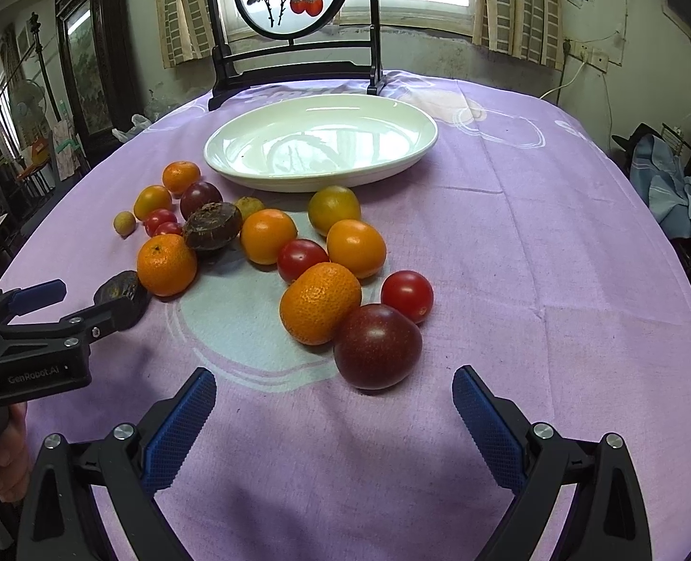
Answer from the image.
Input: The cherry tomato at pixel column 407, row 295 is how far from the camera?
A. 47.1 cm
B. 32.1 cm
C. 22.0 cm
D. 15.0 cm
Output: D. 15.0 cm
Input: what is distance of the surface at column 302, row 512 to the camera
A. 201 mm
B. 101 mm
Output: B. 101 mm
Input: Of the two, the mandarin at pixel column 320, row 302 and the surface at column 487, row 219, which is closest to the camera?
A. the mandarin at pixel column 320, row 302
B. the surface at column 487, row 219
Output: A. the mandarin at pixel column 320, row 302
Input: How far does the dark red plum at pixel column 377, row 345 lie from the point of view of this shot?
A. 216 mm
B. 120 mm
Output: B. 120 mm
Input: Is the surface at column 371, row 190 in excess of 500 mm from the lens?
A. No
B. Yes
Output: A. No
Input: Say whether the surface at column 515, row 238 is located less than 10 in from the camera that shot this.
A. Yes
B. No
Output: A. Yes
